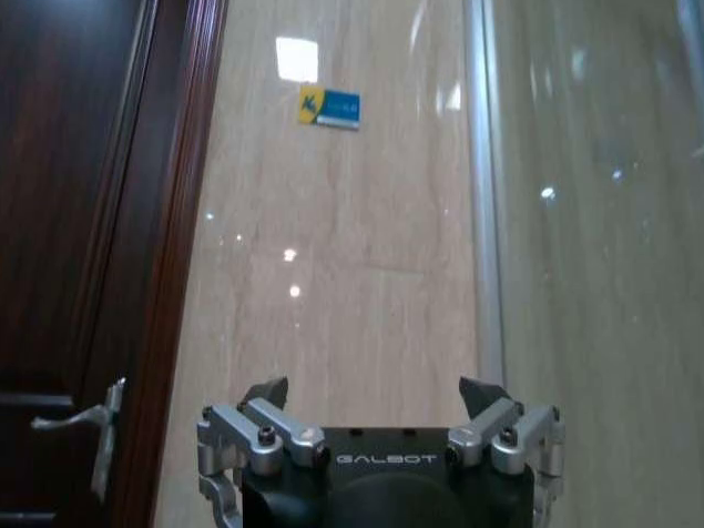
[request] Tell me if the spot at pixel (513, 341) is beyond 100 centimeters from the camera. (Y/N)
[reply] N.
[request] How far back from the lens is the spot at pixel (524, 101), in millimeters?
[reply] 774
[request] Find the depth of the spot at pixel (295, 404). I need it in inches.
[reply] 25.4
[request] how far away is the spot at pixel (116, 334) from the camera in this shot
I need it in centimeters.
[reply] 70.0
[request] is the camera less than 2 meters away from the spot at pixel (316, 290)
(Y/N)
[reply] Y.
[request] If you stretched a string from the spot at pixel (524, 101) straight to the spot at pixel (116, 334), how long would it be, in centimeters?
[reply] 90.9
